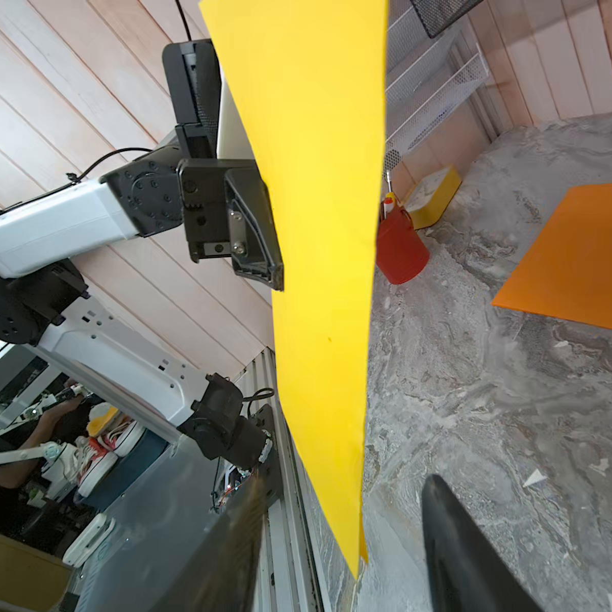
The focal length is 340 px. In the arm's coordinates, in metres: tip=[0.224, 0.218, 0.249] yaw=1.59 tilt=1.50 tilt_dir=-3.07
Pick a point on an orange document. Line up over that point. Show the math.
Orange document: at (601, 249)
Where the gripper would land: below the picture
Offset right in the picture ~ 0.190 m
Offset up in the picture ~ 0.313 m
Picture right, in the arm's axes = (cos(yaw), sin(yaw)) = (cos(1.59), sin(1.59)) = (-0.019, 1.000)
Picture up, in the arm's axes = (-sin(yaw), cos(yaw)) = (-1.000, -0.019)
Move = offset right * picture right + offset up * picture up = 0.190 * (-0.019, 1.000) + 0.313 * (-1.000, -0.019) = (-0.317, 0.184) m
New position = tip + move = (0.224, 0.218) + (-0.317, 0.184) = (-0.093, 0.402) m
Length of the move = sqrt((-0.317)**2 + 0.184**2) = 0.367 m
Lined up before the move (within 0.02 m)? 0.367 >= 0.02, so no
